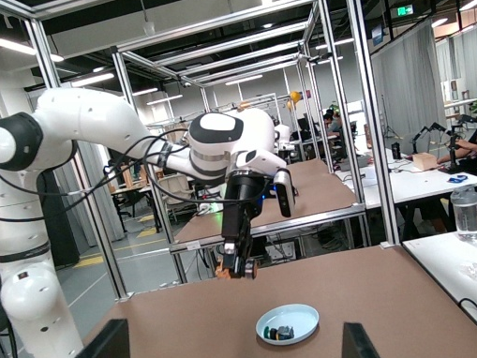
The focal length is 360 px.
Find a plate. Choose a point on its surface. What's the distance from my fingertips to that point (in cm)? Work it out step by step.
Where the fingertips would meet: pixel (238, 329), depth ≈ 16.4 cm
Plate: pixel (299, 317), depth ≈ 106.3 cm
Ahead = object depth - fingertip depth = 106.3 - 16.4 = 89.9 cm
Right of the fingertips ≈ 11.8 cm
Down from the fingertips ≈ 29.2 cm
Distance = √(ahead² + right² + down²) = √(89.9² + 11.8² + 29.2²) = 95.3 cm
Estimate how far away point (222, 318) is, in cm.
117.5
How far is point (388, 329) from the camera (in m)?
0.93
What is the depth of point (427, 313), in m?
0.95
